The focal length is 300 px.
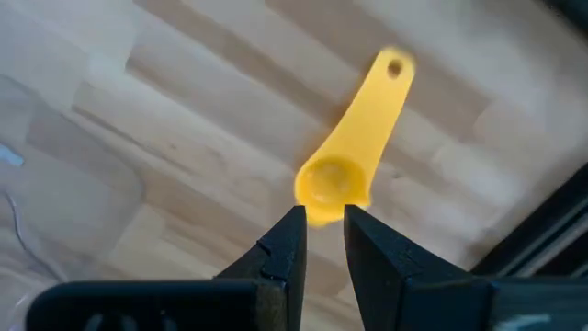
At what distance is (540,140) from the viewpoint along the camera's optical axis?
22.7 cm

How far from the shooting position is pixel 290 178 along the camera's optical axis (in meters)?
0.238

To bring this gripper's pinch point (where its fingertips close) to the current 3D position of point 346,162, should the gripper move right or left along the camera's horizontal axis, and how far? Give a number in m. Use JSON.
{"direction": "right", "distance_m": 0.022}

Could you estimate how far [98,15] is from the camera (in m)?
0.190

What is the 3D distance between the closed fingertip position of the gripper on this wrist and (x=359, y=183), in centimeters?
11.2

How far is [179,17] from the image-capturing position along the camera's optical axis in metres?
0.191

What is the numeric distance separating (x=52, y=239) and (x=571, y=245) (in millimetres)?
447

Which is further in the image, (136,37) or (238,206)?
(238,206)

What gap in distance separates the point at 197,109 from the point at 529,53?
23.5 centimetres

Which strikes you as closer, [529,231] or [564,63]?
[564,63]

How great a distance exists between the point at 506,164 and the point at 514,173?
12 millimetres

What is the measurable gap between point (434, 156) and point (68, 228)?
31.1cm

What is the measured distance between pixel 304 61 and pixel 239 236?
15.5cm

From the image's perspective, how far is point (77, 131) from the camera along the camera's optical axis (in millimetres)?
220

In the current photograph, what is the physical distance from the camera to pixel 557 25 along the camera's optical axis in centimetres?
19.5

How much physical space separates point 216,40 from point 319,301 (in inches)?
9.69

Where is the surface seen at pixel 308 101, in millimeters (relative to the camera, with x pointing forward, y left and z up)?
(214, -6, 47)

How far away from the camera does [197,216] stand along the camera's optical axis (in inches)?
9.87

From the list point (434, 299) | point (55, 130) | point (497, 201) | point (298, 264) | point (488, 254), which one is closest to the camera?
point (434, 299)

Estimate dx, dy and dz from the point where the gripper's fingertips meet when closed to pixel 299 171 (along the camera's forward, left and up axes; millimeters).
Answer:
(106, 10, 15)

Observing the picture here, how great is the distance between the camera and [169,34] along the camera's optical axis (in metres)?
0.195

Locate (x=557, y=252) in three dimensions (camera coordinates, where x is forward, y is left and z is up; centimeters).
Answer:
(25.3, -22.1, -7.4)

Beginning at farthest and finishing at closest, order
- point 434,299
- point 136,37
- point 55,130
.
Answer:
point 55,130, point 136,37, point 434,299

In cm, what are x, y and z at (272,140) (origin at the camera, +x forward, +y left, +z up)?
(22.5, 2.1, 2.0)

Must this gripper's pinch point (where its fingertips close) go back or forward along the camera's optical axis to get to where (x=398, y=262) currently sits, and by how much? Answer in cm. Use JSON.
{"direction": "back", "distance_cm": 4.4}

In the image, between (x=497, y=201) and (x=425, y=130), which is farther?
(x=497, y=201)

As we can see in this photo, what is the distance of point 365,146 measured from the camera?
0.673 feet
